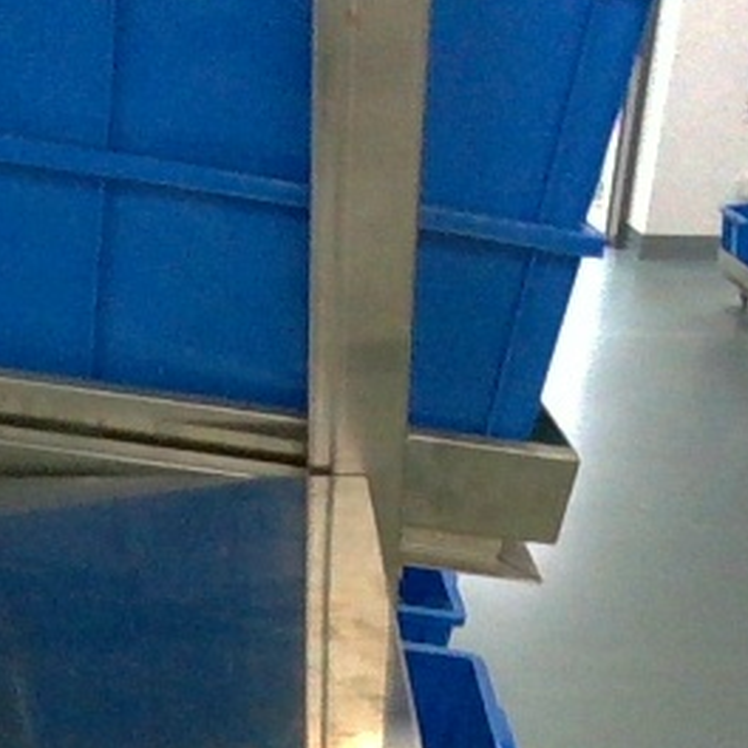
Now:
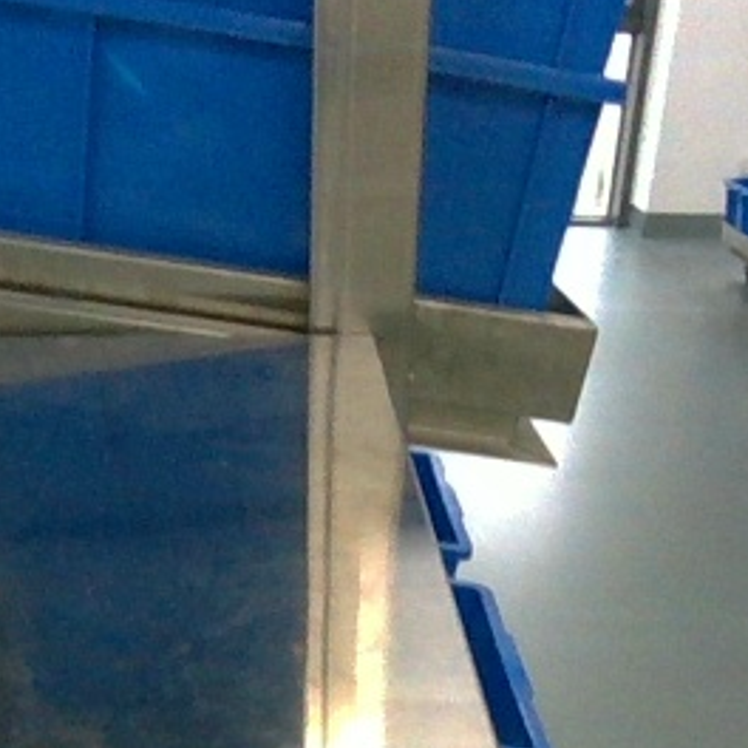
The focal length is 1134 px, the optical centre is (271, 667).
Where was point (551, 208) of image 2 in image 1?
[535, 348]
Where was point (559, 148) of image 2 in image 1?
[543, 295]
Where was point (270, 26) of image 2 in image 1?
[270, 187]
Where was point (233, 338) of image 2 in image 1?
[236, 477]
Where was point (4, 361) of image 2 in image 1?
[21, 507]
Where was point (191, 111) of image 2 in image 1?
[196, 261]
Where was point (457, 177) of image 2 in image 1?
[447, 320]
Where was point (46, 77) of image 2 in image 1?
[60, 230]
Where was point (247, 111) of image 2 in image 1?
[249, 261]
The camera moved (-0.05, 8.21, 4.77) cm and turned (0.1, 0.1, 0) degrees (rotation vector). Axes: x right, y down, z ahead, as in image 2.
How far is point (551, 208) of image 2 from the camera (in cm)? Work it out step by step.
Same point in image 1: (535, 348)
Lens distortion: small
Without the rotation = (535, 348) rotated by (-0.1, -0.1, 0) degrees = (533, 350)
Parallax in y = 350 - 208 = 142 px
Pixels from centre = 350 - 667 = -317 px
Depth = (focal length × move down - pixels from centre × move ahead) / parallax = (1134 × 8.21 - (-317) × 4.77) / 142 = (9310.14 - (-1512.09)) / 142 = 10822.23 / 142 = 76.2 cm
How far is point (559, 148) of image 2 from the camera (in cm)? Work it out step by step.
Same point in image 1: (543, 295)
Lens distortion: small
Without the rotation = (543, 295) rotated by (-0.1, -0.1, 0) degrees = (541, 297)
Parallax in y = 297 - 148 = 149 px
Pixels from centre = 297 - 667 = -370 px
Depth = (focal length × move down - pixels from centre × move ahead) / parallax = (1134 × 8.21 - (-370) × 4.77) / 149 = (9310.14 - (-1764.9)) / 149 = 11075.04 / 149 = 74.3 cm
